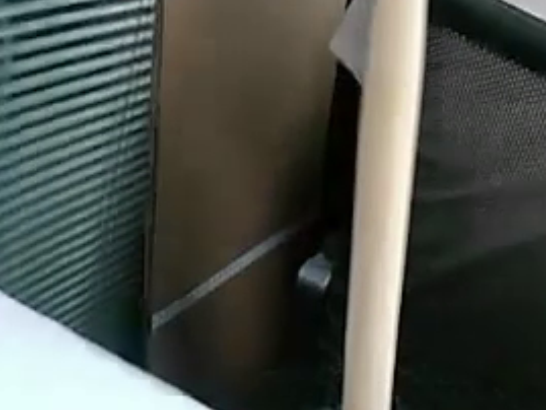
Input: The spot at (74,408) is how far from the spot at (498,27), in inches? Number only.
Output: 14.2
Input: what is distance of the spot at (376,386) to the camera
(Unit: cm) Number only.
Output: 12.8
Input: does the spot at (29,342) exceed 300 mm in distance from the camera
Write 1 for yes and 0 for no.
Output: 1
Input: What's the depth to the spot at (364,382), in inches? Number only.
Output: 5.0
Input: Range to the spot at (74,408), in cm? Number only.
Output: 48.9
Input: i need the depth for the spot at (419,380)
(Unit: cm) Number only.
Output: 79.0
